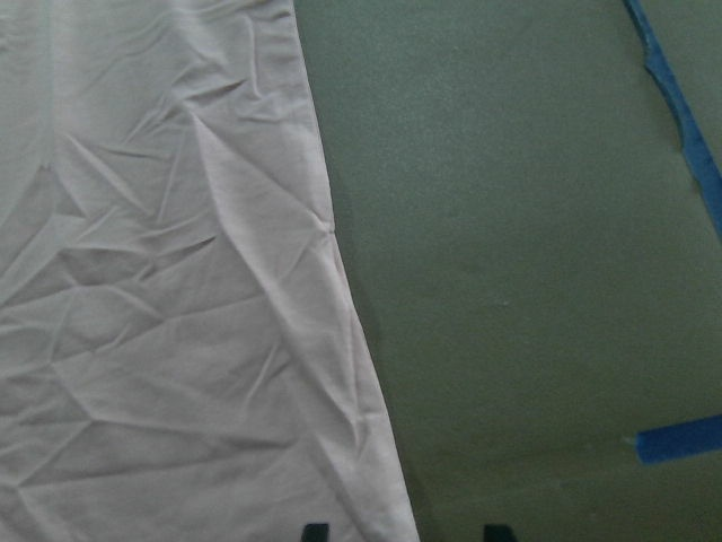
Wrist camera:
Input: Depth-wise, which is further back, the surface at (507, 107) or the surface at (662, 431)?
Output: the surface at (507, 107)
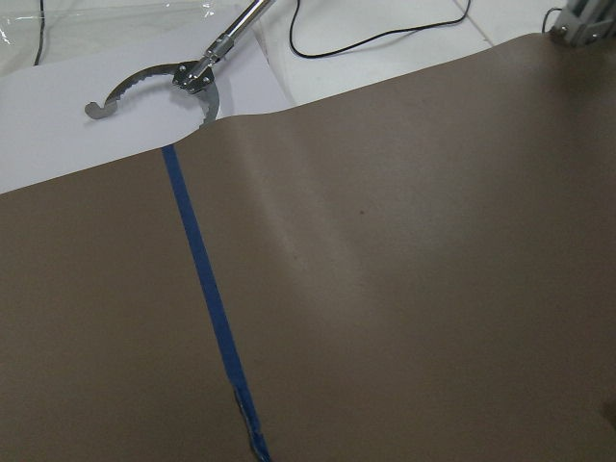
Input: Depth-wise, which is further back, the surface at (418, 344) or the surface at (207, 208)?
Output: the surface at (207, 208)
